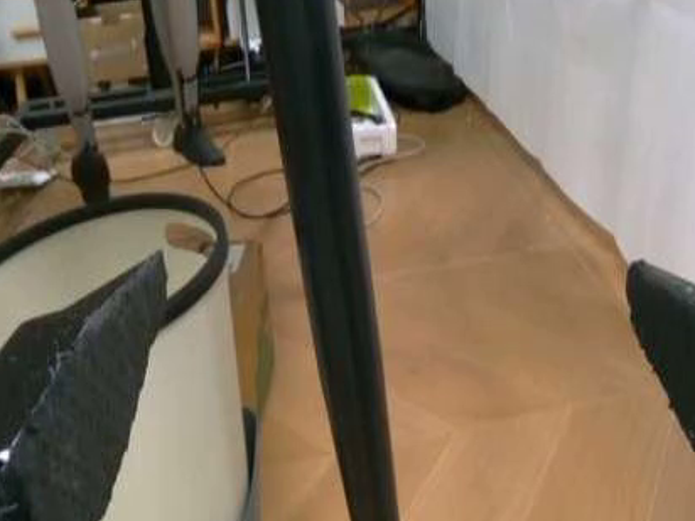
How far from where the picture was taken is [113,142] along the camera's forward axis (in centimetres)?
194.7

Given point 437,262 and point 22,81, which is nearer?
point 437,262

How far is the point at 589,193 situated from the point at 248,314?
0.769 metres

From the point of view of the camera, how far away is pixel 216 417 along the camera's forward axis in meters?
0.448

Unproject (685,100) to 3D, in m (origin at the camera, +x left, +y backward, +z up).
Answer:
(-0.535, -0.864, 0.190)

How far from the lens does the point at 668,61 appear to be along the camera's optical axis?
35.14 inches

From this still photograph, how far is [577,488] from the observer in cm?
78.6

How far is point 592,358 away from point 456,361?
23.9 centimetres

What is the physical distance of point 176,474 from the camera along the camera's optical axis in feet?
1.370

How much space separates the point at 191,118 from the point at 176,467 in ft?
3.132

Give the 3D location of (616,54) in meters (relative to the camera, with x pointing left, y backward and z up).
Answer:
(-0.506, -1.029, 0.290)

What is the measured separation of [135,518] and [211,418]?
7.8cm

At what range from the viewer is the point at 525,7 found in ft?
4.514

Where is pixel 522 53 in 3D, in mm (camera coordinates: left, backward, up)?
(-456, -1430, 406)

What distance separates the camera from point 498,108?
1634 millimetres

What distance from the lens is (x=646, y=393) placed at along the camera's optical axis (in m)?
0.897

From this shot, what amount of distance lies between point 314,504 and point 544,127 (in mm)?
936

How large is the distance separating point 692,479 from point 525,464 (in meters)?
0.229

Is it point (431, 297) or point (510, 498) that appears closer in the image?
point (510, 498)

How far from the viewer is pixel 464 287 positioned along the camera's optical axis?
3.788ft

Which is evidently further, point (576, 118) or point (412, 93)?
point (412, 93)

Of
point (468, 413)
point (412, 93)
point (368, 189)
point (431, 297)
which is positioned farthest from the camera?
point (412, 93)

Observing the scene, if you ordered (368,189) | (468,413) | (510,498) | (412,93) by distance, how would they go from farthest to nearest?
(412,93)
(368,189)
(468,413)
(510,498)
